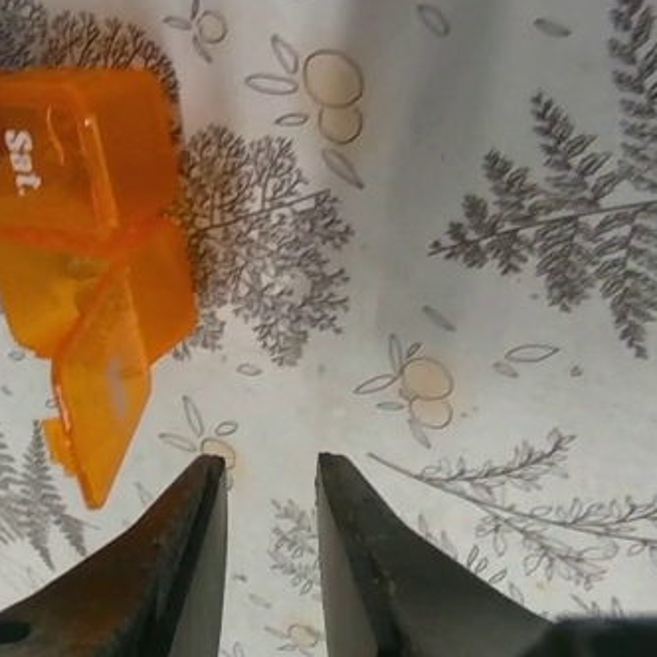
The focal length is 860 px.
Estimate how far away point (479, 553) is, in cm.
18.6
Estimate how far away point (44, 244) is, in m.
0.165
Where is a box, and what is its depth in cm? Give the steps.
Location: (70, 179)
Edge pixels: (52, 67), (137, 428)
Apparent size = sqrt((137 - 52)^2 + (428 - 67)^2) = 371 px
Physical size ≈ 6.8 cm
Distance from the camera = focal length * physical size / apparent size = 860 * 6.8 / 371 = 15.8 cm
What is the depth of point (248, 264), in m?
0.176
